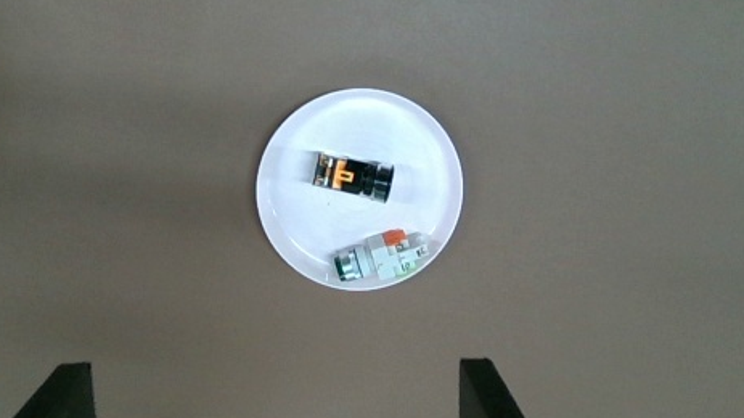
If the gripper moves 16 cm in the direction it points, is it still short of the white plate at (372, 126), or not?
yes
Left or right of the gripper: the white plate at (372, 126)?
right
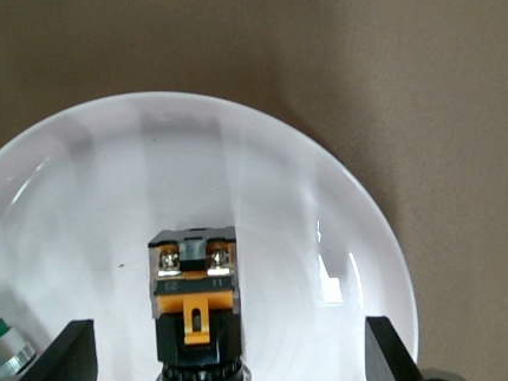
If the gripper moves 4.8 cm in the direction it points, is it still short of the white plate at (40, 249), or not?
no
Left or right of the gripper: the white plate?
left
